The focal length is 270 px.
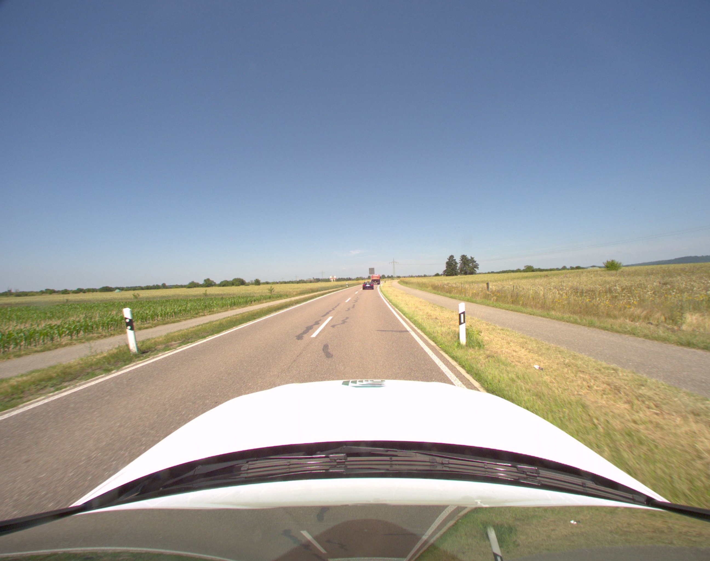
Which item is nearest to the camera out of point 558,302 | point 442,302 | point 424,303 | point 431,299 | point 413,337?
point 413,337

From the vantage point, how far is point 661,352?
19.6ft

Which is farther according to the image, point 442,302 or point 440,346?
point 442,302

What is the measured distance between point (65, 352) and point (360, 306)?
37.9ft

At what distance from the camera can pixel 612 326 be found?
8.42m

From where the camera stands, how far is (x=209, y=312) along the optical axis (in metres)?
18.1

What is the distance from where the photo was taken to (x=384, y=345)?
20.4 ft

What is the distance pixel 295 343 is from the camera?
651 centimetres

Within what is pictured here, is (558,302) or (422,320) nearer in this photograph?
(422,320)

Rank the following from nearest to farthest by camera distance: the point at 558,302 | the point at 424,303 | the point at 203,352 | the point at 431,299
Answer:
the point at 203,352 → the point at 558,302 → the point at 424,303 → the point at 431,299

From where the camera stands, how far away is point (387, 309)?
1389cm

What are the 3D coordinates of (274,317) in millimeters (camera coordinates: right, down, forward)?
(-3636, 1627, 11244)

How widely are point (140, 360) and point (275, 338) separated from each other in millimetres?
2818

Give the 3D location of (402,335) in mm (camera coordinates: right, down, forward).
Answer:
(1180, 1529, 7332)

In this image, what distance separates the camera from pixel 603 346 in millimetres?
6629

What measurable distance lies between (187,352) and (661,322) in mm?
13556

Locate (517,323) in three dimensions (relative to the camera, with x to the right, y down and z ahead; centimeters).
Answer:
(615, 170, 1038)

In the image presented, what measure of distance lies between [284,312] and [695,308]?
15.9 m

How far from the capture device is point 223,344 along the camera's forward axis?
661cm

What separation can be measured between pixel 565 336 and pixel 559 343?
36.1 inches

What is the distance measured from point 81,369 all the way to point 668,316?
15.3 m

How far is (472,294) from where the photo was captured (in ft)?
74.5

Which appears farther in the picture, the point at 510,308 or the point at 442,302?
the point at 442,302
